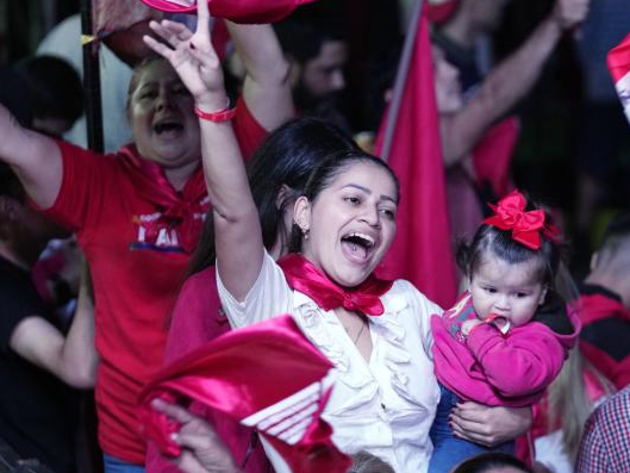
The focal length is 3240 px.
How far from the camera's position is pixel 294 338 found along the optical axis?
20.0 ft

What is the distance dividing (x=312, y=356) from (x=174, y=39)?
3.47 ft

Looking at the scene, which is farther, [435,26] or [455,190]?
[435,26]

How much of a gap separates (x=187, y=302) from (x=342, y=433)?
1.73ft

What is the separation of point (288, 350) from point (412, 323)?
1.79 meters

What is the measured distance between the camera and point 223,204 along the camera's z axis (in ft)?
22.9

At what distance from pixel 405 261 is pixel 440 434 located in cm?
216

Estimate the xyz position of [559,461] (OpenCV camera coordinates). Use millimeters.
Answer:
(711, 656, 9428)

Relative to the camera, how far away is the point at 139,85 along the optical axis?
911 centimetres

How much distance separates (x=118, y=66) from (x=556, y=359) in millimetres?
2753

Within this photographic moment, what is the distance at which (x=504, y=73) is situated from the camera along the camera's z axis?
11.6m

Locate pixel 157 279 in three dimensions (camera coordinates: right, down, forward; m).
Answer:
(-0.43, 0.12, 8.77)

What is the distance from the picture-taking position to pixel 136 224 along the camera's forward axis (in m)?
8.77

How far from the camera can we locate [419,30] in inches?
427

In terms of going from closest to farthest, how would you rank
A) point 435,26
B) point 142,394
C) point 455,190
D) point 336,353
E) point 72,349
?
point 142,394 → point 336,353 → point 72,349 → point 455,190 → point 435,26

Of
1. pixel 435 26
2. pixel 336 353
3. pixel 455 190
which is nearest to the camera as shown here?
pixel 336 353

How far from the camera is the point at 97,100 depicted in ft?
32.2

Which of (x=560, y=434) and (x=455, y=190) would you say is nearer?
(x=560, y=434)

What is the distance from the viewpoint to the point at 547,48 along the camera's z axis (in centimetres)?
1165

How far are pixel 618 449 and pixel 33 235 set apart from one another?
7.99 ft

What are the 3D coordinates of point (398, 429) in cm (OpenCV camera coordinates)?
(20, 46, 766)

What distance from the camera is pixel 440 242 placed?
33.8 feet

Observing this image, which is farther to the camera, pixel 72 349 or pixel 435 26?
pixel 435 26
